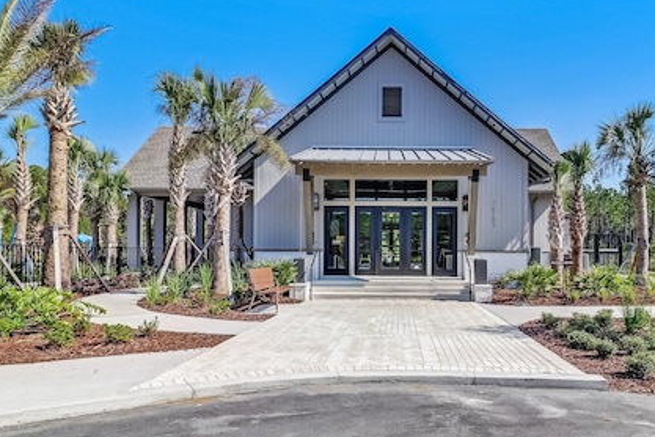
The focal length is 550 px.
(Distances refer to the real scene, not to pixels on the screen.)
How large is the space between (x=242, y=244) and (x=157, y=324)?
11.7m

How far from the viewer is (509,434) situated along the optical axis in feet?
16.1

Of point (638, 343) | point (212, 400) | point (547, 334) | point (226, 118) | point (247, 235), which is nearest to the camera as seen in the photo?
point (212, 400)

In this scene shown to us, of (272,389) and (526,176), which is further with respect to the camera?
(526,176)

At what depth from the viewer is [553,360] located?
25.4 ft

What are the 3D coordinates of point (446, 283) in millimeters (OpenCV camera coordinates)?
(3916, 2131, 17637)

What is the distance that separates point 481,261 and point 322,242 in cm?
633

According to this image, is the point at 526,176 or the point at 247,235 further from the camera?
the point at 247,235

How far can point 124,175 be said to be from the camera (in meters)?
28.0

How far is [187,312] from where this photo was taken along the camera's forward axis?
44.5ft

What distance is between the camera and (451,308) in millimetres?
14195

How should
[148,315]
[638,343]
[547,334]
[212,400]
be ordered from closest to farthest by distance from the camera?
1. [212,400]
2. [638,343]
3. [547,334]
4. [148,315]

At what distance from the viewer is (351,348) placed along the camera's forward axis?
352 inches

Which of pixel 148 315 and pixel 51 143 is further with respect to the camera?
pixel 51 143

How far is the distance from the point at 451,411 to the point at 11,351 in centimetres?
675

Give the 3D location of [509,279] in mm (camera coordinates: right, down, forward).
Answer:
(6098, 2013, 17792)

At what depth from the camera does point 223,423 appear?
218 inches

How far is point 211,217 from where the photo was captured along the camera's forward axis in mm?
21137

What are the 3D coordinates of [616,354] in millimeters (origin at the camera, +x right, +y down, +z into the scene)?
(4603, 2159, 8209)

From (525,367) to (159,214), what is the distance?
76.3ft

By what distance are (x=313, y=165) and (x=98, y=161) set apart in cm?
1761

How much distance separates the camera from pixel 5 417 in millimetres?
5797

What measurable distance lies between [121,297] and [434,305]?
8.85m
